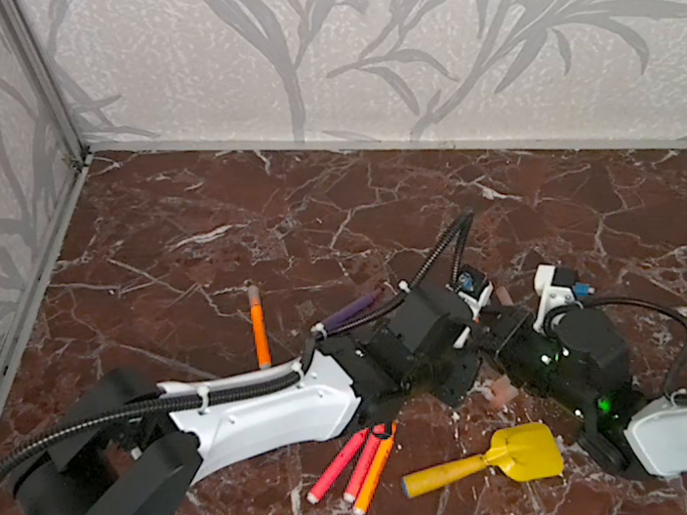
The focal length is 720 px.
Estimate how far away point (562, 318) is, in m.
0.731
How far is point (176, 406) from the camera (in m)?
0.493
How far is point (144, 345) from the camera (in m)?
0.997
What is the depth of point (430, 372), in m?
0.733
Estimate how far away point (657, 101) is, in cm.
122.5
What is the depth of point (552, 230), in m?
1.129
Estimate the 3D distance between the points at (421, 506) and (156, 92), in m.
0.772
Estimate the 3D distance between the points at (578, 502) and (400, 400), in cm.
34.4
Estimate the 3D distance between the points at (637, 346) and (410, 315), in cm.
47.0
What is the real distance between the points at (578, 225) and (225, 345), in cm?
56.9
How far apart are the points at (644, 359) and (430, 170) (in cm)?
45.2
